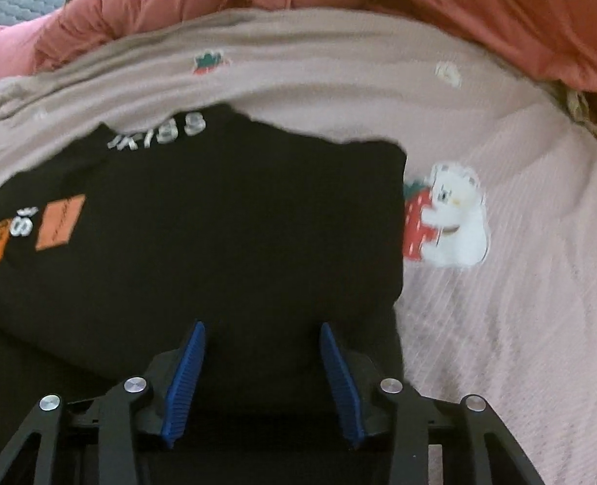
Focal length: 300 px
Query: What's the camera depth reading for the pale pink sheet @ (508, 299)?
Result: Estimated at 13.8 centimeters.
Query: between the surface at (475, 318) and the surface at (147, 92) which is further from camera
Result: The surface at (147, 92) is the farther one.
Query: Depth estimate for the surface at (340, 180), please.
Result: Its depth is about 17.0 centimeters.
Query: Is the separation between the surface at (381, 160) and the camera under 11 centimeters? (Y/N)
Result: N.
